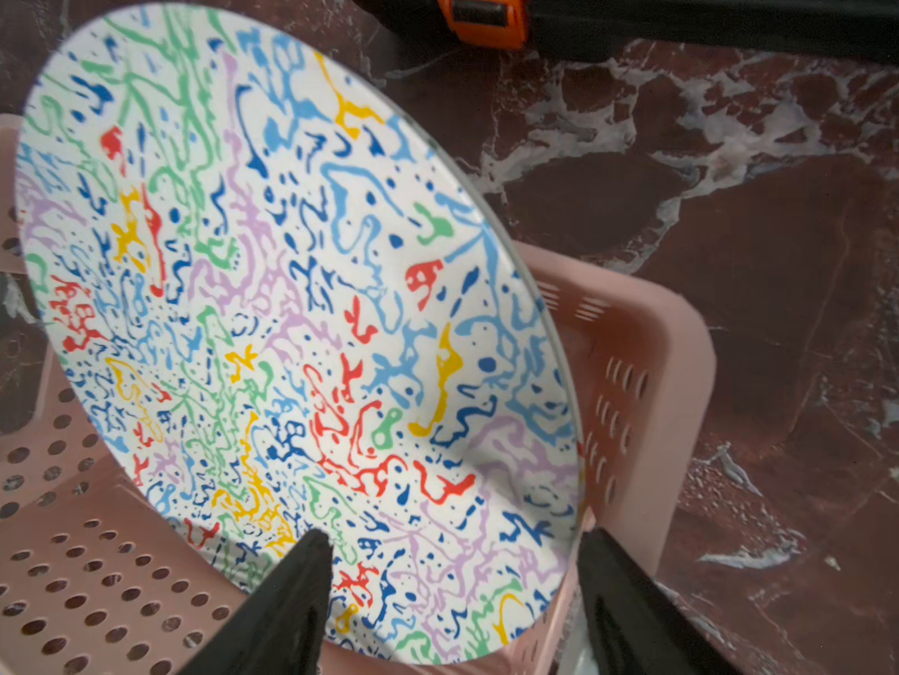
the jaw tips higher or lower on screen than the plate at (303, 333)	lower
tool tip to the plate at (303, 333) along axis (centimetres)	4.9
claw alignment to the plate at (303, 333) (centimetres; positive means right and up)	(-5.0, 3.2)
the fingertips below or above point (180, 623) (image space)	above
